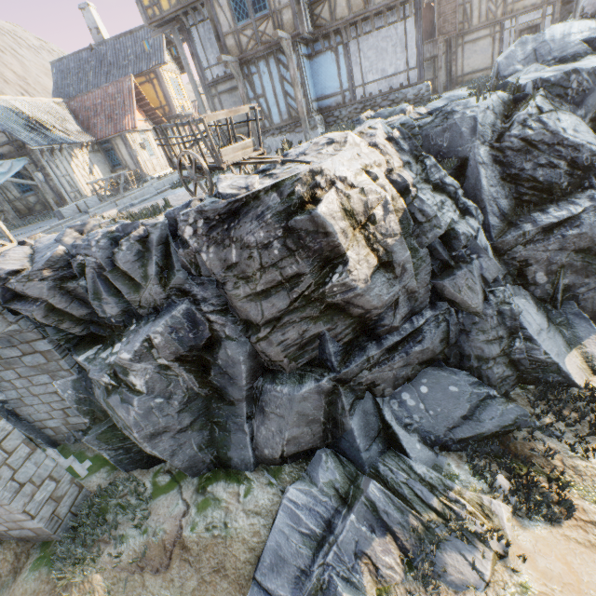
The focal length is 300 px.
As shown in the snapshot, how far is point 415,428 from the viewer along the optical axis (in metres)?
8.11

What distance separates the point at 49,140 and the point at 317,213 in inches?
762

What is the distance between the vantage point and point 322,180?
573 cm

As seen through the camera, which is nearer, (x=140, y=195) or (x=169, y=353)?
(x=169, y=353)

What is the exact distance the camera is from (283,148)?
6910mm

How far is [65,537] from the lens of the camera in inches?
285

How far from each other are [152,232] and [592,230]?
1193 cm

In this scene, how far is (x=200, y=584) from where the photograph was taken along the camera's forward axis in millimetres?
6457

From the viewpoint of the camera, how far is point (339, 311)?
705cm

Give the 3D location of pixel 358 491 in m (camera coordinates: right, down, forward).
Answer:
(1.43, 4.60, 7.10)

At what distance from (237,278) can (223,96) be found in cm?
1536

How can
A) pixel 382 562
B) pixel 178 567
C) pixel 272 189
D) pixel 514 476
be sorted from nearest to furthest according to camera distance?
pixel 272 189 → pixel 382 562 → pixel 178 567 → pixel 514 476

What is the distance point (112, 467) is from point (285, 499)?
19.0ft

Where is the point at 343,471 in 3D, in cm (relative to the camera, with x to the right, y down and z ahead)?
(117, 450, 772)

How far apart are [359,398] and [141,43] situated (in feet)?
97.7

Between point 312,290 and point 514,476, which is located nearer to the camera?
point 312,290

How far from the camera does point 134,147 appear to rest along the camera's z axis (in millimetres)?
20703

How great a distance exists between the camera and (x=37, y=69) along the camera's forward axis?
74.2 metres

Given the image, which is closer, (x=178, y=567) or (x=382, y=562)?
(x=382, y=562)

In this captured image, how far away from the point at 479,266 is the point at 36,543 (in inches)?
525

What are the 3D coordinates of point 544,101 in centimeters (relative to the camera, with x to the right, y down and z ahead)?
(768, -614, 930)

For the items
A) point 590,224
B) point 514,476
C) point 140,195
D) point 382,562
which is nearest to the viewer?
point 382,562

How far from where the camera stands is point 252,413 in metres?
7.67
